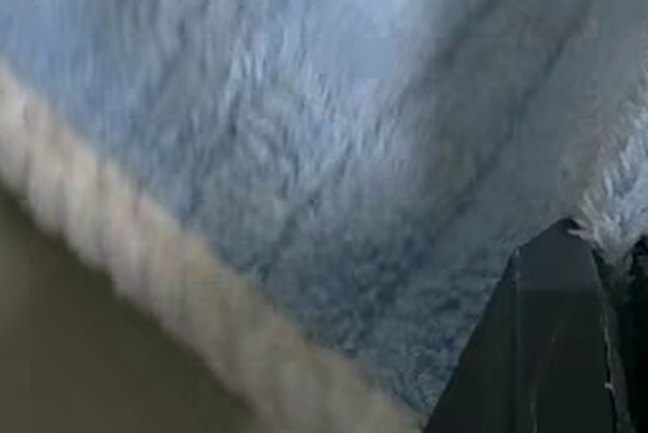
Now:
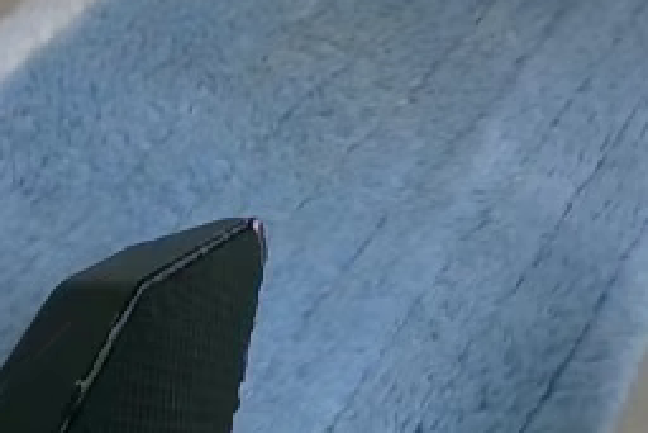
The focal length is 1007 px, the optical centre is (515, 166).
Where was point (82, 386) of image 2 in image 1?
on the gripper
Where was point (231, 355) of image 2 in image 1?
on the gripper
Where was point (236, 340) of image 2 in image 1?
on the gripper
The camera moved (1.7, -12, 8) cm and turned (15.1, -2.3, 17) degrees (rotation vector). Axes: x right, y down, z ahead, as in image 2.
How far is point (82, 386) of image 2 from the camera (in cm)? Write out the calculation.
Same point in image 1: it moves with the camera, so can't triangulate
Depth ≈ 6.5 cm
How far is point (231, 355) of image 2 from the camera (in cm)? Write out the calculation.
Same point in image 1: it moves with the camera, so can't triangulate
Depth ≈ 9.3 cm
